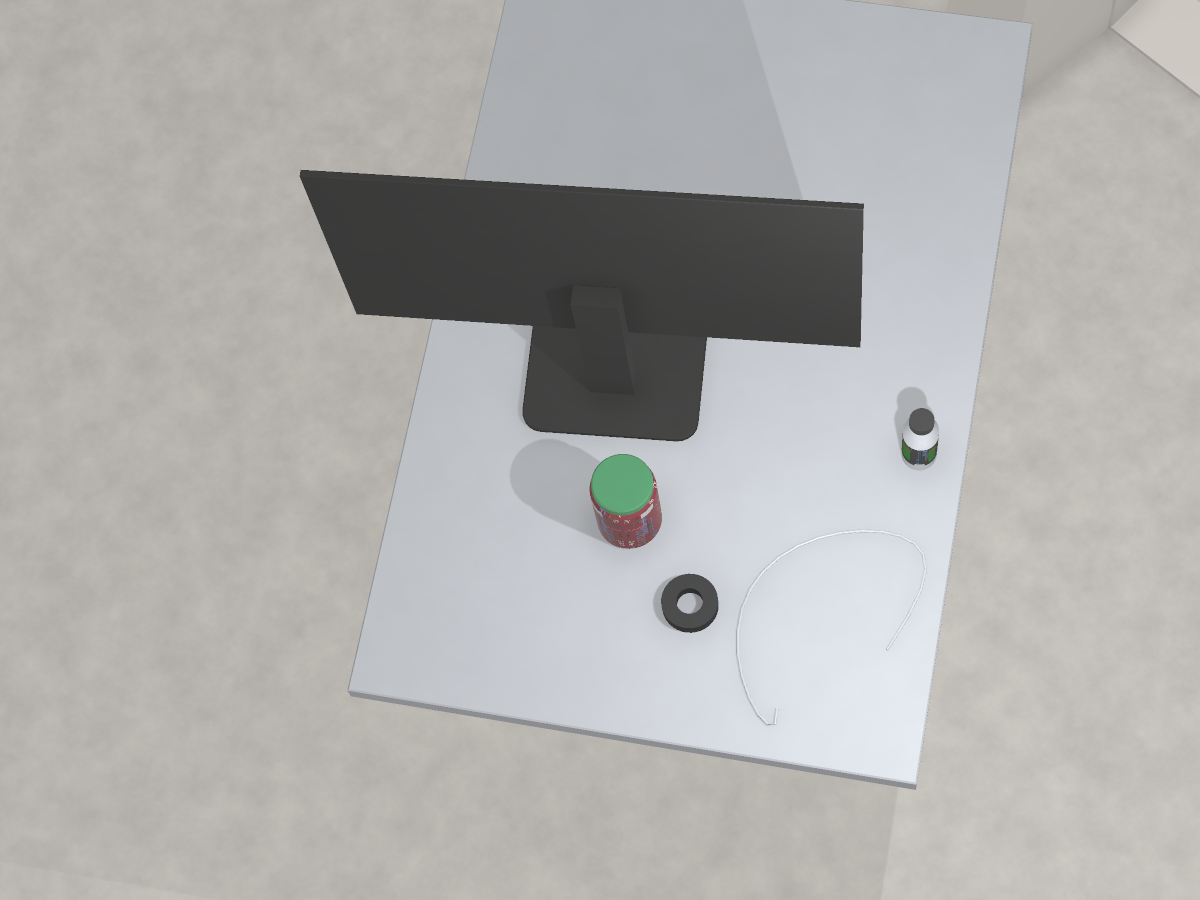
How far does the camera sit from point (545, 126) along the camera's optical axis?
11.564 ft

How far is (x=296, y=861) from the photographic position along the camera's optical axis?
4.052 metres

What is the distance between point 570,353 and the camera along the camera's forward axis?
11.150 feet

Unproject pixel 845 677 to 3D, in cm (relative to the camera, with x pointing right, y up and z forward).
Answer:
(29.2, -27.1, 323.4)

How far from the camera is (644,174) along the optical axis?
11.447 feet

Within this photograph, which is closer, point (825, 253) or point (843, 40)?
point (825, 253)

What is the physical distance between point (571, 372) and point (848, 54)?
0.566m

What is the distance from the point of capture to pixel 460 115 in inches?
175.99

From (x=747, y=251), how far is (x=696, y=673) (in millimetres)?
549

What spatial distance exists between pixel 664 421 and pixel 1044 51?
4.204 feet

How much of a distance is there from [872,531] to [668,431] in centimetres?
28.1

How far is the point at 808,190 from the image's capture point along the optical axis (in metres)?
3.462

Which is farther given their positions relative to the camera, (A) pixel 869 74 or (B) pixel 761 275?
(A) pixel 869 74

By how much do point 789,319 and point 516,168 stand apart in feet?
1.702

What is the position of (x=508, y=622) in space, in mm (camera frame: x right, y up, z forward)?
(-111, -209, 3292)

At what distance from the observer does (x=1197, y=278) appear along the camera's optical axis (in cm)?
426.3

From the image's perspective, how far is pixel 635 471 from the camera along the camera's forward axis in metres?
3.205

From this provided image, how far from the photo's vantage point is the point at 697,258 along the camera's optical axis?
119.36 inches

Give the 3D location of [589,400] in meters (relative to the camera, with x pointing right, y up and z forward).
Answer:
(-0.013, 0.062, 3.374)

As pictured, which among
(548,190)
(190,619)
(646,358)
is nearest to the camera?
(548,190)

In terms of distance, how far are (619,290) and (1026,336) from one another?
1296 millimetres

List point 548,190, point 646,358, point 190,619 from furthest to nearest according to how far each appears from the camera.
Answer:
point 190,619, point 646,358, point 548,190
